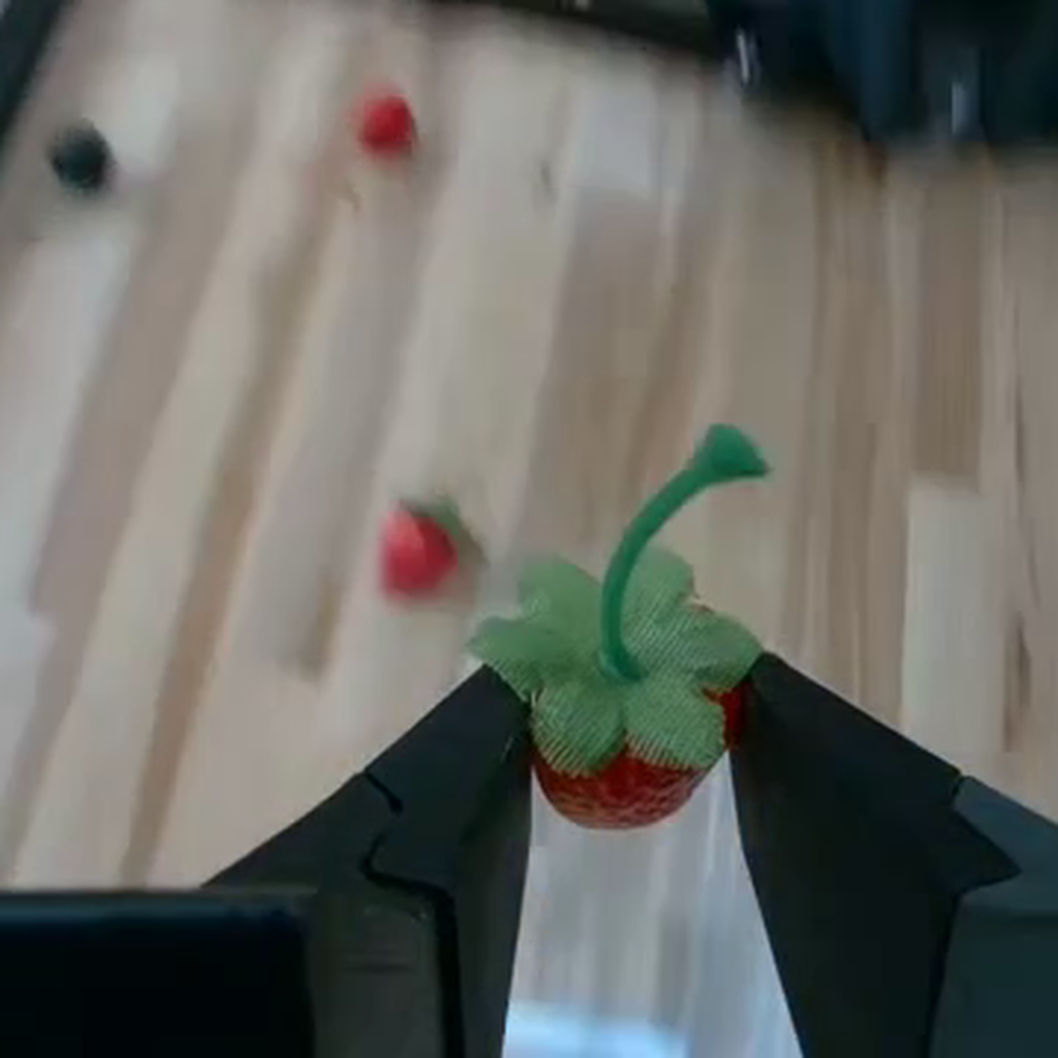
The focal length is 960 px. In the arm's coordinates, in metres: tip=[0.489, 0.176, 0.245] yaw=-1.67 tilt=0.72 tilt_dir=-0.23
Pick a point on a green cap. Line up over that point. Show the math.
Green cap: at (612, 662)
Where the gripper would land: (648, 705)
Offset right in the picture ≈ -0.005 m
Offset up in the picture ≈ 0.003 m
Picture right, in the arm's axes = (cos(yaw), sin(yaw)) = (cos(-1.67), sin(-1.67)) = (-0.099, -0.995)
Picture up, in the arm's axes = (-sin(yaw), cos(yaw)) = (0.995, -0.099)
Move = offset right × picture right + offset up × picture up = -0.005 × (-0.099, -0.995) + 0.003 × (0.995, -0.099) = (0.003, 0.005) m
Goal = tip + move = (0.489, 0.176) + (0.003, 0.005) = (0.492, 0.181) m
Length of the move = √(0.003² + 0.005²) = 0.006 m
Lined up before the move (within 0.02 m)? 0.006 < 0.02, so yes
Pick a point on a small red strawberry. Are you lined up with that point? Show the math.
Small red strawberry: at (618, 771)
Where the gripper would land: (648, 705)
Offset right in the picture ≈ -0.004 m
Offset up in the picture ≈ -0.007 m
Picture right, in the arm's axes = (cos(yaw), sin(yaw)) = (cos(-1.67), sin(-1.67)) = (-0.099, -0.995)
Picture up, in the arm's axes = (-sin(yaw), cos(yaw)) = (0.995, -0.099)
Move = offset right × picture right + offset up × picture up = -0.004 × (-0.099, -0.995) + (-0.007) × (0.995, -0.099) = (-0.007, 0.005) m
Goal = tip + move = (0.489, 0.176) + (-0.007, 0.005) = (0.482, 0.181) m
Length of the move = √((-0.007)² + 0.005²) = 0.009 m
Lined up (within 0.02 m)? 0.009 < 0.02, so yes
